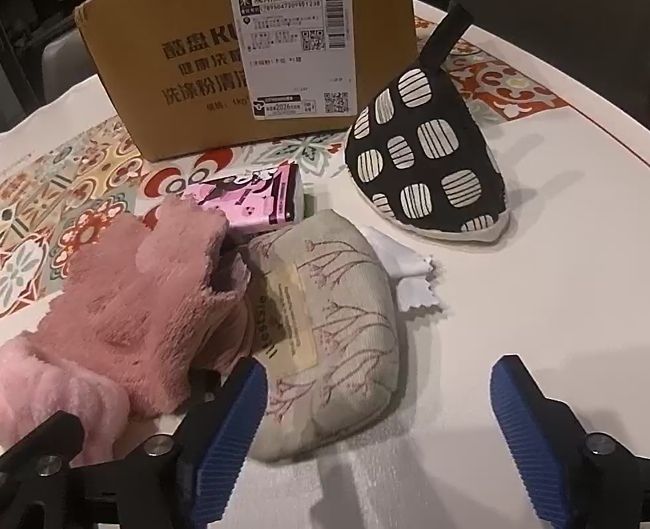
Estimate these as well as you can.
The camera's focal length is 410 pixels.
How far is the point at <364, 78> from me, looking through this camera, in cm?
Estimated at 24.2 centimeters.
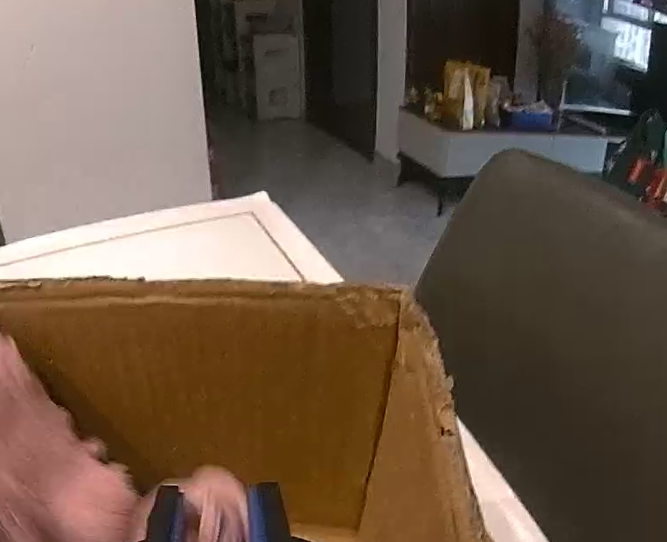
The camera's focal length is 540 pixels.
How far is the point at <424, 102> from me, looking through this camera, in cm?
Estimated at 233.8 centimeters.
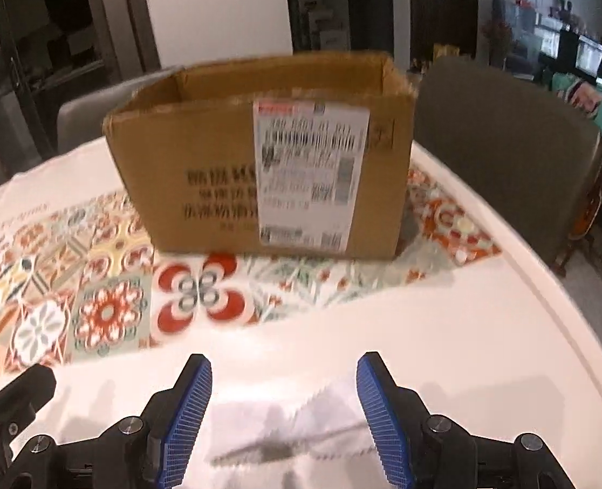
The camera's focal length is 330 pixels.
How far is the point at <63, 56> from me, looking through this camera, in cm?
Estimated at 253.4 centimeters.
